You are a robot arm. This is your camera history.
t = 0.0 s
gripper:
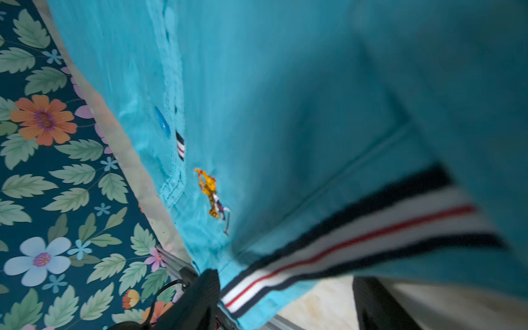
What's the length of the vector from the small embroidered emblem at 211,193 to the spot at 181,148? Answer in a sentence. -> That's roughly 3 centimeters.
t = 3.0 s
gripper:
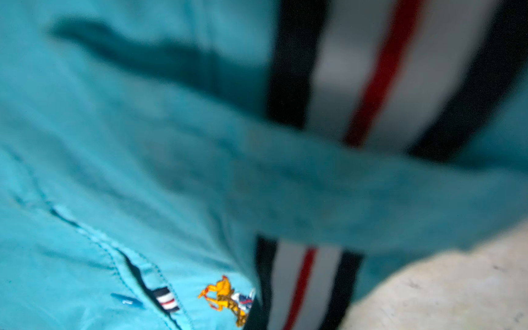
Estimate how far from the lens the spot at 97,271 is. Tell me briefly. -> About 12 centimeters from the camera.
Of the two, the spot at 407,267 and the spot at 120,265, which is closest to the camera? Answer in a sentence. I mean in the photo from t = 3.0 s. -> The spot at 407,267 is closer.
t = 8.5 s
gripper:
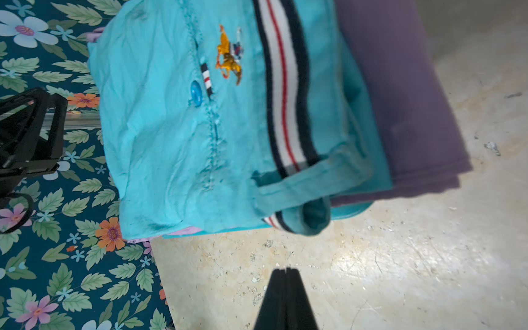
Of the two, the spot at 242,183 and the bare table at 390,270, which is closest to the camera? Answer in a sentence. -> The nearer one is the spot at 242,183.
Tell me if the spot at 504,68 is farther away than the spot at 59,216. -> nope
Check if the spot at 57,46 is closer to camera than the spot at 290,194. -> nope
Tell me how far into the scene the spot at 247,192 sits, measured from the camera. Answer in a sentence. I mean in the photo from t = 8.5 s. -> I'd estimate 9 centimeters.
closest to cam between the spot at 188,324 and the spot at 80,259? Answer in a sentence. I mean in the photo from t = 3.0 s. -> The closer one is the spot at 80,259.
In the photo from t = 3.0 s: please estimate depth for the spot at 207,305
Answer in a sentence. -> I'd estimate 13 centimeters.
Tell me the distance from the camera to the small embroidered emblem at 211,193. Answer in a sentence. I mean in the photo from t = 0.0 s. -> That's 13 centimeters.
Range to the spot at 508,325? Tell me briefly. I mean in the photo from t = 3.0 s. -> About 9 centimeters.
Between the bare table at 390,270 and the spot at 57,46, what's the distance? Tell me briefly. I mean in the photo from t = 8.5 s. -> Somewhere around 76 centimeters.
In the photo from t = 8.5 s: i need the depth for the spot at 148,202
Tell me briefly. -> Close to 23 centimeters.
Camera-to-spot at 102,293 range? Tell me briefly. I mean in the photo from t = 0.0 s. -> About 50 centimeters from the camera.
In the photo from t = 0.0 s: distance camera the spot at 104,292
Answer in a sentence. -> Its depth is about 50 centimeters.
